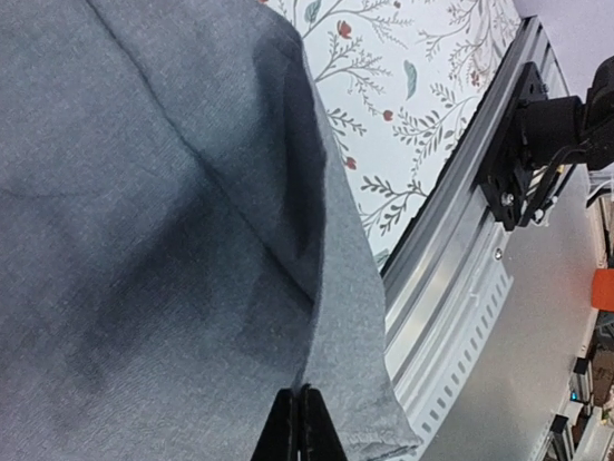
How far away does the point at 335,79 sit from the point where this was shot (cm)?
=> Approximately 19.2 cm.
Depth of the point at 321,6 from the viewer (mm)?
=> Approximately 185 mm.
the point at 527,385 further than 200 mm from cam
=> Yes.
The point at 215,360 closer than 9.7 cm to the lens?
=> No.
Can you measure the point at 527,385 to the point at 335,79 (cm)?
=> Approximately 40.3 cm.
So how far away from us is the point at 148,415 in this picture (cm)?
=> Approximately 13.6 cm.
